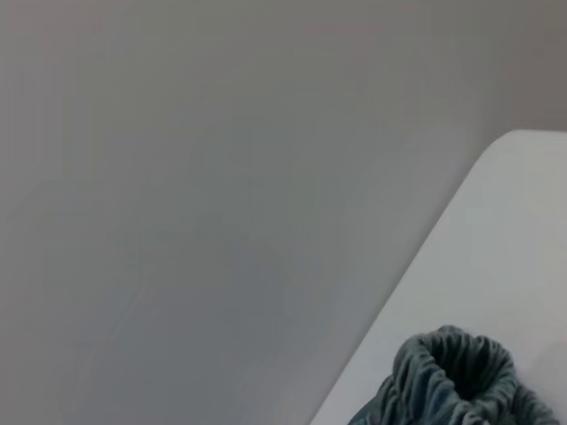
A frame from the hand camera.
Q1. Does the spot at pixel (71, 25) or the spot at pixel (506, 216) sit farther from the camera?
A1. spot at pixel (506, 216)

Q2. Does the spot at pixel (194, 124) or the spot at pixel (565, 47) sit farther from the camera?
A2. spot at pixel (565, 47)

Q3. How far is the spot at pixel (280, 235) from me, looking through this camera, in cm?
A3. 36.4

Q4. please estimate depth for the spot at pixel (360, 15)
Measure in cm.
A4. 32.7

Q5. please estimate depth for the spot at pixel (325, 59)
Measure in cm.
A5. 33.0

